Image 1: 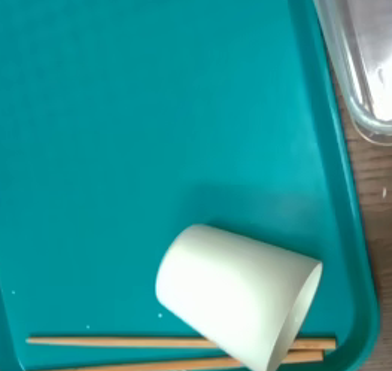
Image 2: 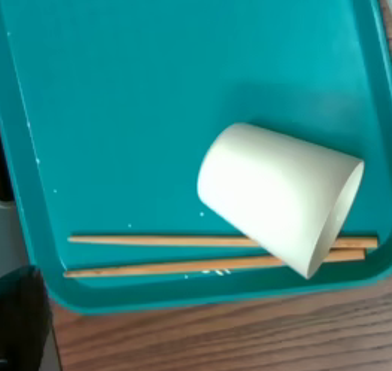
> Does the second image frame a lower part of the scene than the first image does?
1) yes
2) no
1)
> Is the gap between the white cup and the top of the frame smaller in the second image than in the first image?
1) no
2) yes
2)
